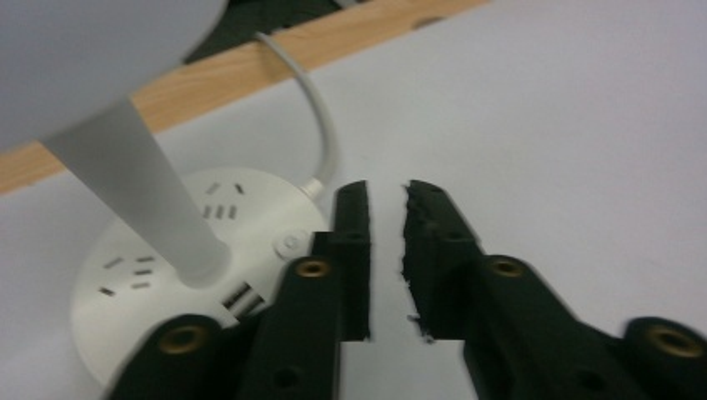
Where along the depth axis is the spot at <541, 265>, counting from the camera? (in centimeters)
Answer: approximately 19 centimeters
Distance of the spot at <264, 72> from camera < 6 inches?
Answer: no
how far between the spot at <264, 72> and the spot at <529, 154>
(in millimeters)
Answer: approximately 228 millimeters
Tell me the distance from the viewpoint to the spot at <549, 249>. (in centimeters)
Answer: approximately 20 centimeters
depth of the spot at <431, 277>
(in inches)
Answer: approximately 3 inches
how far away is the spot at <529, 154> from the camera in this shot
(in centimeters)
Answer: approximately 24 centimeters
